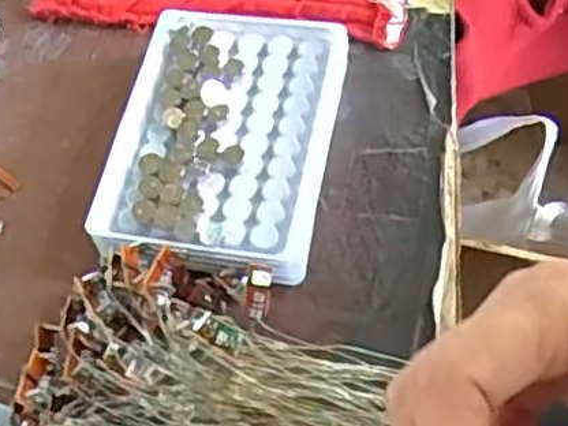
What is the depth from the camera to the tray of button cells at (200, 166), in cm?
40.7
